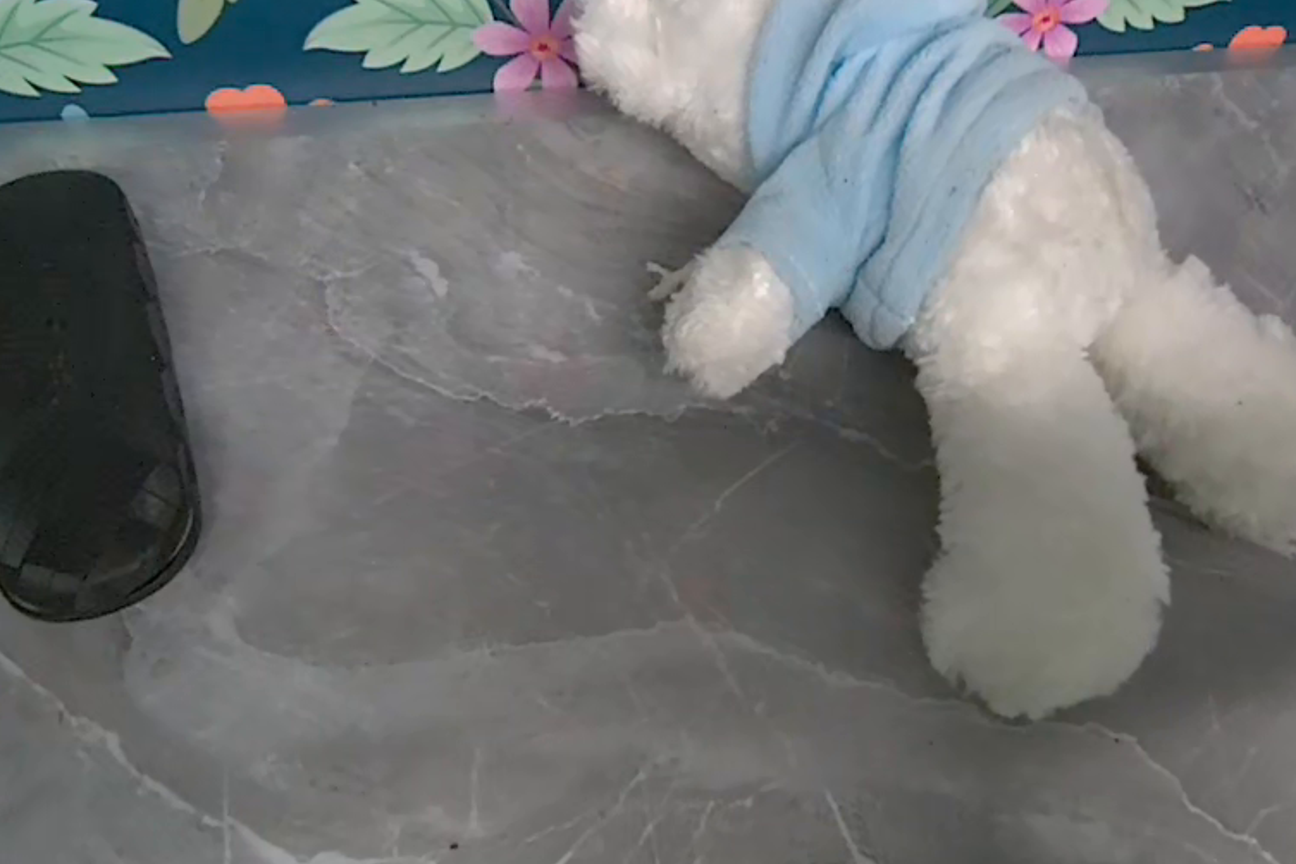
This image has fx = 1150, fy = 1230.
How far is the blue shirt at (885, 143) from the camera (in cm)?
39.0
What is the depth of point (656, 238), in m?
0.47
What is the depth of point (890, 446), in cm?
42.6
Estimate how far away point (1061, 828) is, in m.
0.35
